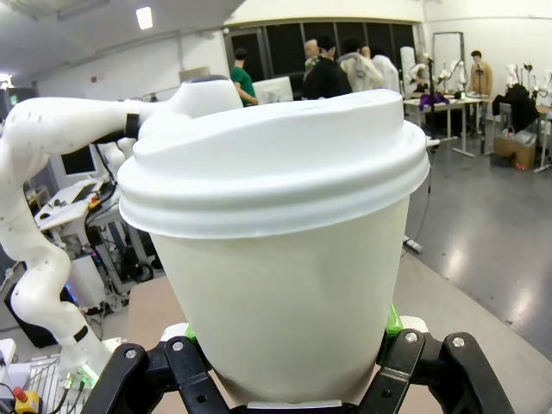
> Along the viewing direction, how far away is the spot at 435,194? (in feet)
10.3 ft.
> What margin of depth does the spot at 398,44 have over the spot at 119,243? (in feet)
13.5 ft.
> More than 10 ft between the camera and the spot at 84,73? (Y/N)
Y.
